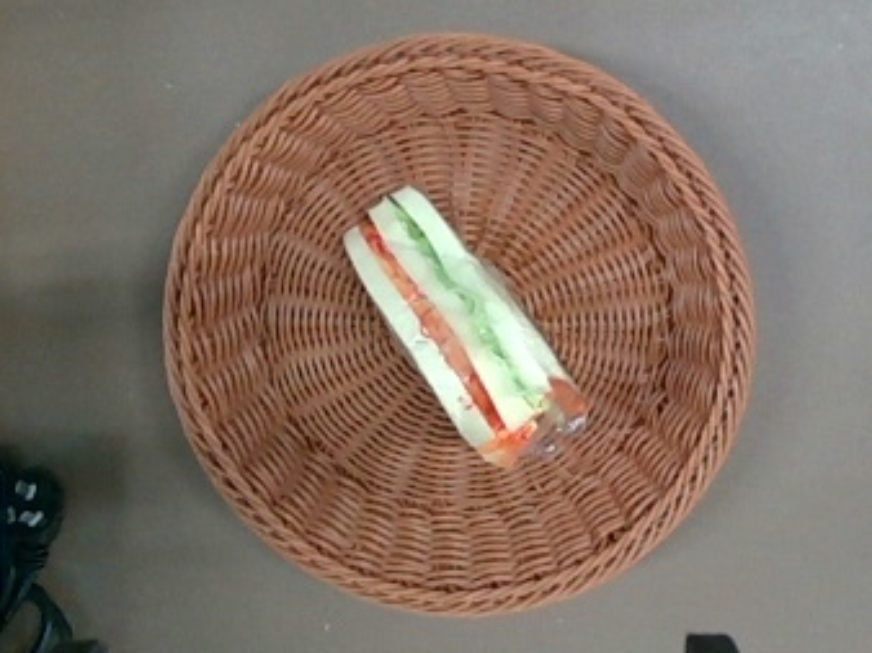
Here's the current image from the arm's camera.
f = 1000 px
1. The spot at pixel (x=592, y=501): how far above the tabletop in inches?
1.1 in
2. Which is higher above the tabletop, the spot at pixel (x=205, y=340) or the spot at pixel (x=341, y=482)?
The spot at pixel (x=205, y=340)
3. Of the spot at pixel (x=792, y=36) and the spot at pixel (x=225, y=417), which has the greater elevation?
The spot at pixel (x=225, y=417)
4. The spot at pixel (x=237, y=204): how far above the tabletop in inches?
1.6 in
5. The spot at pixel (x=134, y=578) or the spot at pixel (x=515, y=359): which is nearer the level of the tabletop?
The spot at pixel (x=134, y=578)
